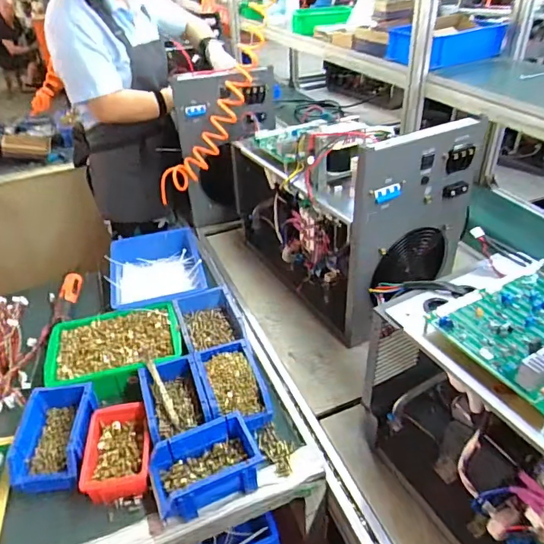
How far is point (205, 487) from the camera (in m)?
0.68
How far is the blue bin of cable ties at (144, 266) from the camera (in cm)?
112.6
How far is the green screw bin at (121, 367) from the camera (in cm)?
92.0
